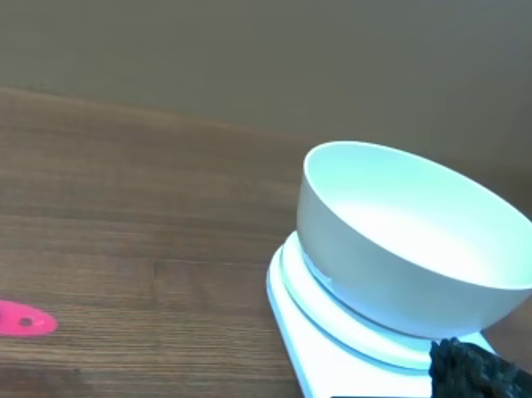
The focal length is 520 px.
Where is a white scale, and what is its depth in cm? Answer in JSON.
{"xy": [361, 363], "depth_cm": 31.3}
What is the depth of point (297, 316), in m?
0.338
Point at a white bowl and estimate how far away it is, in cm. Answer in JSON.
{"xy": [393, 273], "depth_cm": 28.4}
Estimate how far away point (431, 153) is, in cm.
72.7
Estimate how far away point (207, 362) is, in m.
0.318
